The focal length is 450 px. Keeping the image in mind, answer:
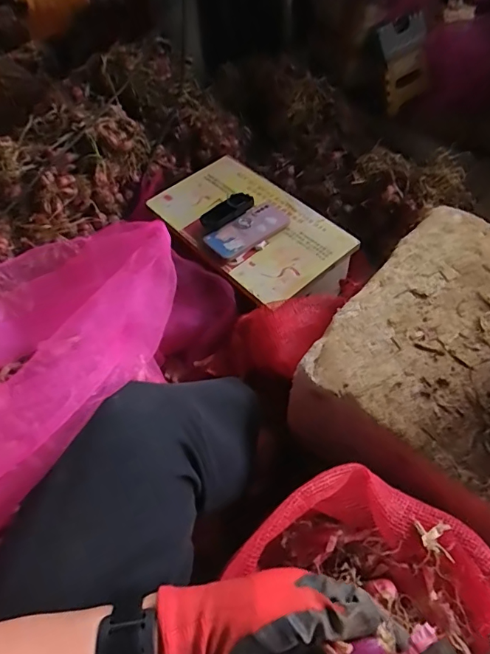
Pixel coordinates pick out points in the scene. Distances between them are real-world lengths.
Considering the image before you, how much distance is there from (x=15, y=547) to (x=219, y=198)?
0.760m

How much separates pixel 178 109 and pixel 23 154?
1.307ft

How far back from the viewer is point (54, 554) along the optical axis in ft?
1.046

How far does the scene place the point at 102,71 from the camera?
3.708ft

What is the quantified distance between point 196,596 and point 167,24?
1321 millimetres

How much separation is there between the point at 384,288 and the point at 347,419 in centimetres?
19.4

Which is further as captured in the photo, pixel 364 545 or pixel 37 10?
pixel 37 10

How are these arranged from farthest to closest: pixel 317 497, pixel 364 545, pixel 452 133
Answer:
pixel 452 133 > pixel 364 545 > pixel 317 497

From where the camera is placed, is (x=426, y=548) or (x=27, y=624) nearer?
(x=27, y=624)

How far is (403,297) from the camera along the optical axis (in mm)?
620

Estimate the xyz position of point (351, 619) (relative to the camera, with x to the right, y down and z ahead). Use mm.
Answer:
(72, 196, 302)

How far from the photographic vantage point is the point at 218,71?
4.338 feet

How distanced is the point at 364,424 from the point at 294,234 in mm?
449

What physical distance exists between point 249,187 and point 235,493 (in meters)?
0.648

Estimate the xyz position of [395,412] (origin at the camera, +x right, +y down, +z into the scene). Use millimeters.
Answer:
(177, 101, 531)

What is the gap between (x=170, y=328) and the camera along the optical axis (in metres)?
0.851

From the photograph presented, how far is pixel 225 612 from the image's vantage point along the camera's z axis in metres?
0.295

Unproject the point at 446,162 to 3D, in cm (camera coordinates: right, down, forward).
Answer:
(47.5, -38.6, 105.9)

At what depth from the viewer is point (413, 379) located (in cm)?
55.1

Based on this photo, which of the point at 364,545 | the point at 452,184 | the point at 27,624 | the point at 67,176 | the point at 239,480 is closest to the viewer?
the point at 27,624

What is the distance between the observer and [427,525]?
1.484 feet

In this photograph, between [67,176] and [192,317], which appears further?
[67,176]

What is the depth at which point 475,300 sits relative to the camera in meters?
0.611
